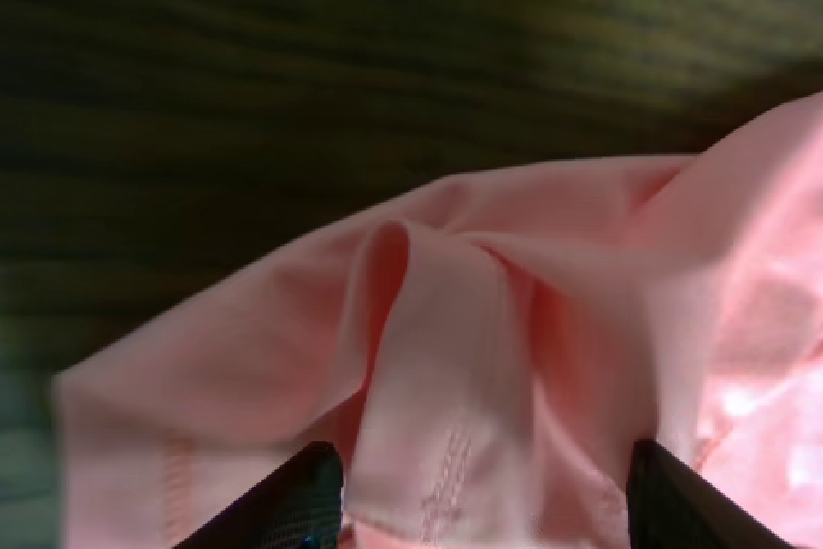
In the wrist view, how should the gripper be shifted to sit in line with the pink fabric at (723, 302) (centimetres)? Roughly is fine. Number only. Use signs: + is right and up. -> (+5, +2)
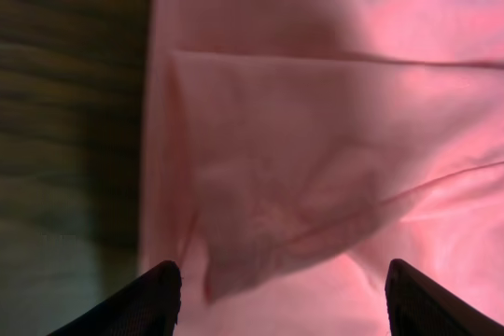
In the wrist view, how should the gripper be shifted to sit in line with the pink fabric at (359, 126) (centimetres)? Roughly is fine. Number only. Positive means right and up. -> (+3, +3)
